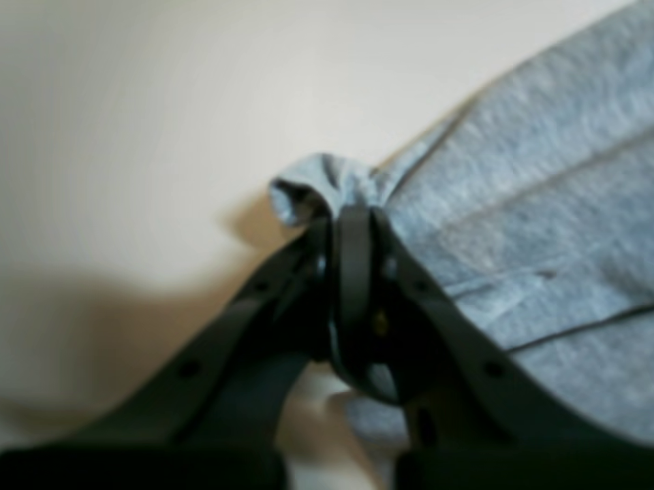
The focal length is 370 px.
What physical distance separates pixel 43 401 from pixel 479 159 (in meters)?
0.284

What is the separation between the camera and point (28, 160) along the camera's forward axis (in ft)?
0.617

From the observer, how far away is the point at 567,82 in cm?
11.8

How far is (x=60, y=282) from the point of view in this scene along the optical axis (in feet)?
0.683

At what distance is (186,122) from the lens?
15.8 centimetres

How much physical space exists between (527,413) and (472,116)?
0.101 metres

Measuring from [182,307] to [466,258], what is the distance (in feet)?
0.448

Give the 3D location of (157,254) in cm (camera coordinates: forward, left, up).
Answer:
(18.2, 8.1, -0.5)

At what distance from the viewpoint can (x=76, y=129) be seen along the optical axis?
0.176m

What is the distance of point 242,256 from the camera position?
0.548 feet

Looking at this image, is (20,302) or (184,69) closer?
(184,69)

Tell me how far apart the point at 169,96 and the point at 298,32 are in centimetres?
6.1

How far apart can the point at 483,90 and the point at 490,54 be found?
0.011 m

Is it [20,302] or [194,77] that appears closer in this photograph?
[194,77]

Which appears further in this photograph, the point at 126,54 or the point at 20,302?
the point at 20,302

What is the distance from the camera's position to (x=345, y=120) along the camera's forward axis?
140 millimetres

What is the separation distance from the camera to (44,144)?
0.183 metres

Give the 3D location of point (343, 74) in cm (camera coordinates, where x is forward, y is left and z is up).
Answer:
(13.6, -0.6, 6.3)

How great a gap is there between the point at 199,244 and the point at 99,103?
76 mm

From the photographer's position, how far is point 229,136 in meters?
0.154

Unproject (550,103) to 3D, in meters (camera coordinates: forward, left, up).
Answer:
(0.120, -0.075, 0.047)
